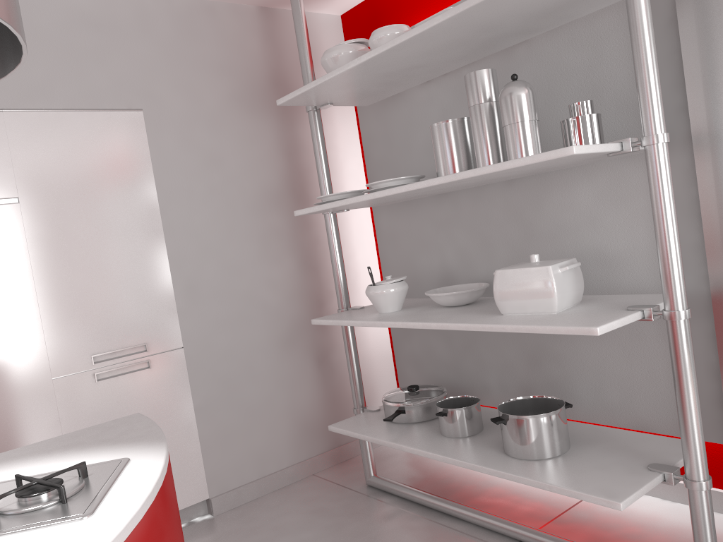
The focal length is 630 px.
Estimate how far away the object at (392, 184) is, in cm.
252.7
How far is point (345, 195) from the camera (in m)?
2.815
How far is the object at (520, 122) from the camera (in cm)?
198.3
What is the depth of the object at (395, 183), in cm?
252.6
